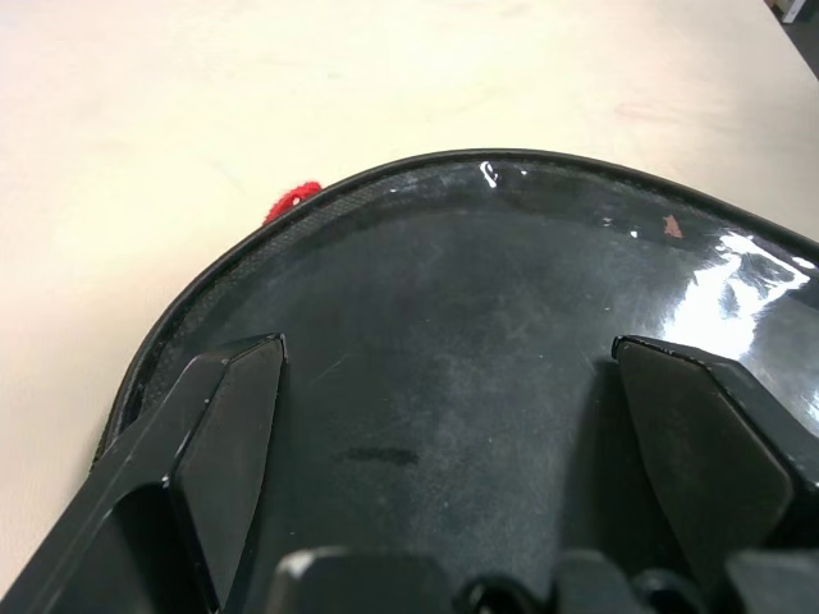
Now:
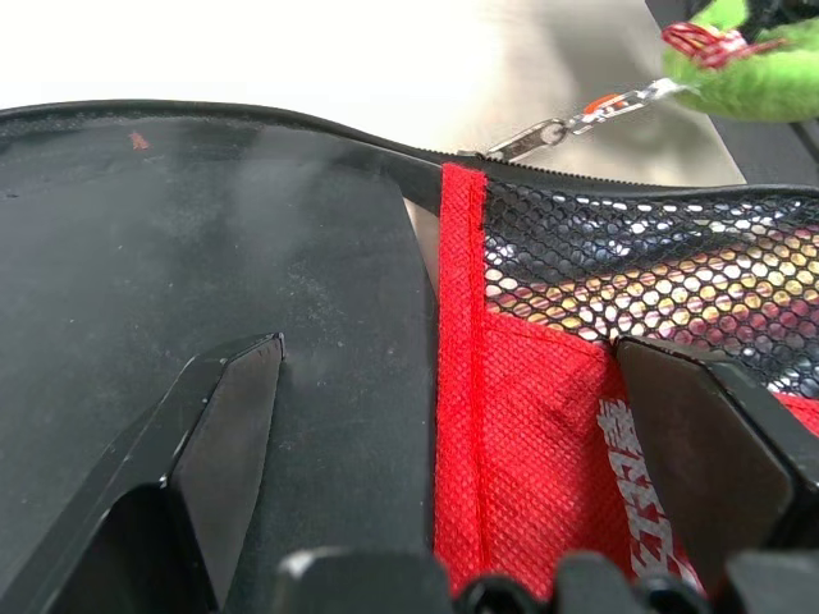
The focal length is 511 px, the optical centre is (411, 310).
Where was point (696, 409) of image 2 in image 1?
on the gripper
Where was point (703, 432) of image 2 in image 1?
on the gripper
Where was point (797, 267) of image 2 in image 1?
out of view
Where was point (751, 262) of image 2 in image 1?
out of view
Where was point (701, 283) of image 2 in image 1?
out of view
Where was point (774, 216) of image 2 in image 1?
out of view
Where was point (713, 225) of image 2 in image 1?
out of view
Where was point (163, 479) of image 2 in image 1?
on the gripper
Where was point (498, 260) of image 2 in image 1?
hidden
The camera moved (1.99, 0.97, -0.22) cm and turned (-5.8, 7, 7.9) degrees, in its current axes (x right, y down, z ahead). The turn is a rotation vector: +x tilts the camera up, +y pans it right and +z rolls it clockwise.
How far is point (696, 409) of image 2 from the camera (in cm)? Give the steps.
Same point in image 1: it moves with the camera, so can't triangulate
Depth by eye ~ 7.6 cm
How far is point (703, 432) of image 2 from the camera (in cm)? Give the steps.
Same point in image 1: it moves with the camera, so can't triangulate
Depth by eye ~ 7.4 cm
